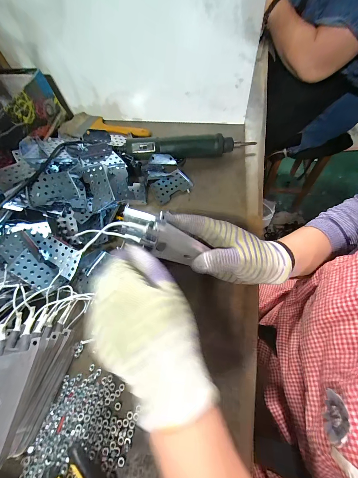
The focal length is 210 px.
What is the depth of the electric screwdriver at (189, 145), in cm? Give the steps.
Edge pixels: (124, 150), (256, 143)
Actual span parallel to the image plane ~ 25.6 cm
Apparent span = sqrt((256 - 124)**2 + (150 - 143)**2) = 132 px
Distance = focal length * actual span / apparent span = 210 * 25.6 / 132 = 40.7 cm
